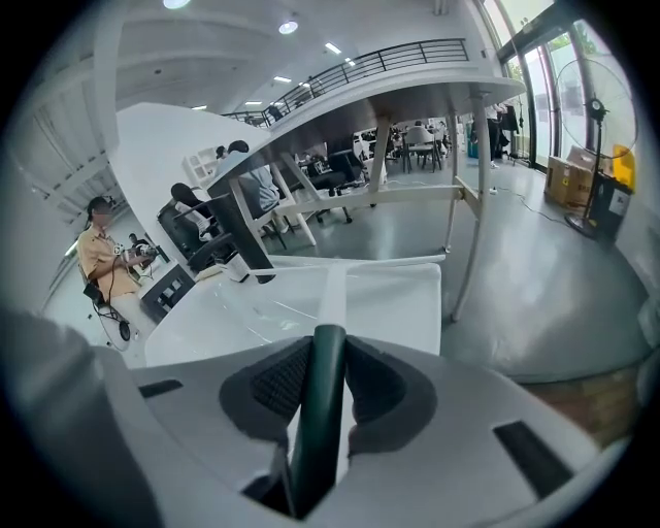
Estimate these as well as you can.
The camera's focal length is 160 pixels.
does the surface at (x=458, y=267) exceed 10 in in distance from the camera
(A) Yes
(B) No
A
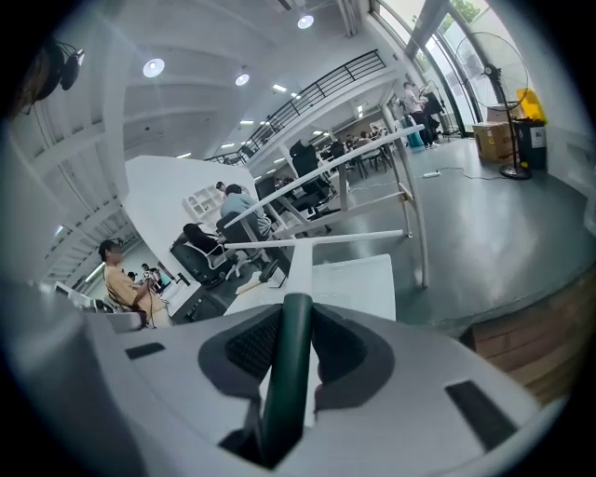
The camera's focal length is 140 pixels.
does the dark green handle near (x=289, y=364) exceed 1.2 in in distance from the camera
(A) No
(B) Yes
B
